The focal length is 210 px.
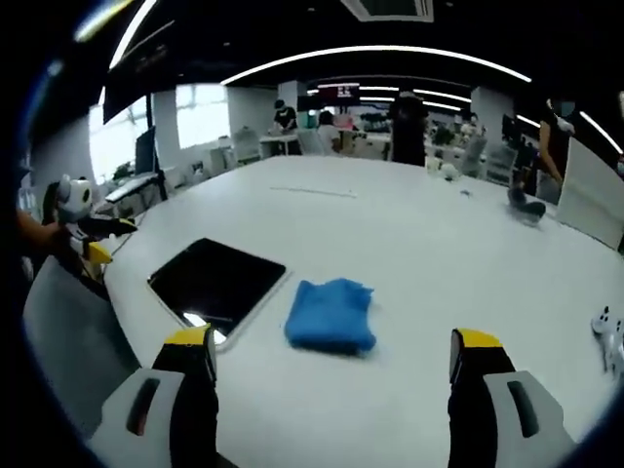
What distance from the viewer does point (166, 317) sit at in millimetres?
209

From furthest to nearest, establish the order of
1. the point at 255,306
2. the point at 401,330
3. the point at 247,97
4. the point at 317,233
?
the point at 247,97
the point at 317,233
the point at 255,306
the point at 401,330

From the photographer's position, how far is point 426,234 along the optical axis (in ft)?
1.233

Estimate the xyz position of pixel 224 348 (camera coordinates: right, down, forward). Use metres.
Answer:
(-0.107, 0.119, 0.182)

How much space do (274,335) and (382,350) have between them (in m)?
0.116

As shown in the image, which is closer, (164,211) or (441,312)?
(441,312)

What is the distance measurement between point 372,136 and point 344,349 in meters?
3.098

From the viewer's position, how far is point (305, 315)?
0.209m

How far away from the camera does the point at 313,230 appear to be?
0.400 m

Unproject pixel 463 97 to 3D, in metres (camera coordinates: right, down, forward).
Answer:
(3.576, -3.624, 3.391)

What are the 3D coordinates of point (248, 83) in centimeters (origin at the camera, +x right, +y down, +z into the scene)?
(-229.0, -472.3, 462.9)

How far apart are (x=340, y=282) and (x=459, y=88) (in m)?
5.970

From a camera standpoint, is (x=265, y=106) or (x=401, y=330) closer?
(x=401, y=330)

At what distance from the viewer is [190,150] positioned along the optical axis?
3952mm

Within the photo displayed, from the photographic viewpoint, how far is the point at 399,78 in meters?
3.815

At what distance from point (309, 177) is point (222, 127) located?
5.437m

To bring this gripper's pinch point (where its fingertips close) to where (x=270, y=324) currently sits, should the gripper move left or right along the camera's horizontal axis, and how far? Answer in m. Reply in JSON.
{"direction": "left", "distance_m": 0.072}

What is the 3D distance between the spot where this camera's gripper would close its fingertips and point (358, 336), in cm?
5.9

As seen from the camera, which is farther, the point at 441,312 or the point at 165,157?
the point at 165,157

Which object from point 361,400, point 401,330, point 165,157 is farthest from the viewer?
point 165,157

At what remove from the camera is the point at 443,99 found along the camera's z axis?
3.778 m

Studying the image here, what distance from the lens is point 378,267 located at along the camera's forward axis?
11.70 inches

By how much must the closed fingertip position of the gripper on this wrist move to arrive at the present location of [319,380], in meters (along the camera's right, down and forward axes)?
(-0.015, 0.077, 0.031)

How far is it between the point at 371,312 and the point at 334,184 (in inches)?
19.97

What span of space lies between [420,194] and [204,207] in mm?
669

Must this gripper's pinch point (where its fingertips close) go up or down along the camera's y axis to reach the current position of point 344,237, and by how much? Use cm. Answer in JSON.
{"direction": "up", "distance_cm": 5.8}

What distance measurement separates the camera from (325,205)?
1.667ft
